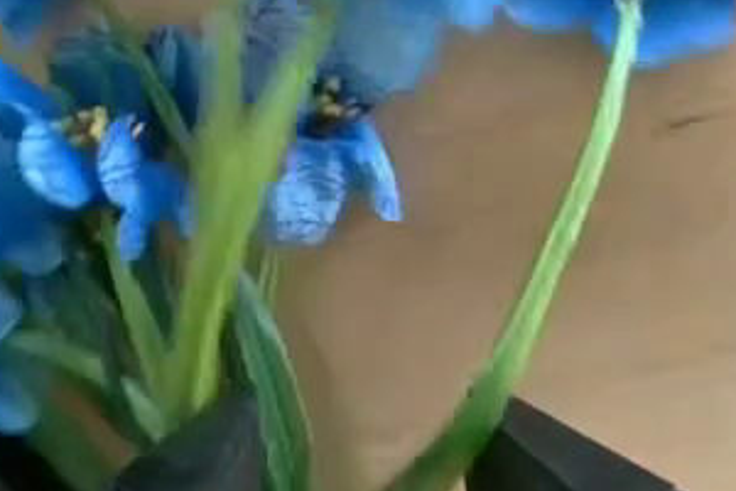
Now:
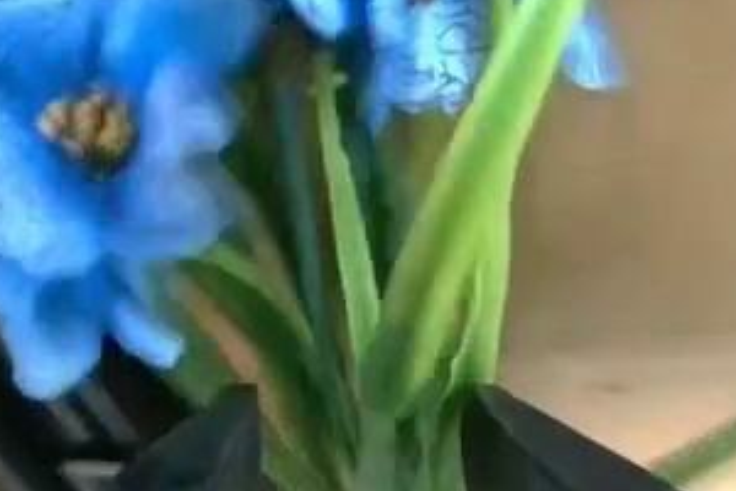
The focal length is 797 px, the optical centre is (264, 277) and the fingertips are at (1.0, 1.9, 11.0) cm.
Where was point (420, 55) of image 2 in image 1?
[280, 210]
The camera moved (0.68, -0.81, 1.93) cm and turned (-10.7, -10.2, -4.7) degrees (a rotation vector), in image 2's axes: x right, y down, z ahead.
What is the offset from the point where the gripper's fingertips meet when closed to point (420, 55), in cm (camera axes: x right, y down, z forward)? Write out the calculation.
In image 1: (280, 210)
Lens distortion: too large to triangulate
Depth by eye ≈ 9.6 cm
Right of the camera = (x - centre x) × depth / focal length = (420 - 264) × 9.6 / 797 = 1.9 cm
Down from the camera = (y - centre y) × depth / focal length = (55 - 277) × 9.6 / 797 = -2.7 cm
From the fingertips = (right, down, depth) - fingertips = (1.9, -2.7, 9.6) - (1.0, 1.9, 11.0) = (0.9, -4.6, -1.4) cm
Between the fingers? no
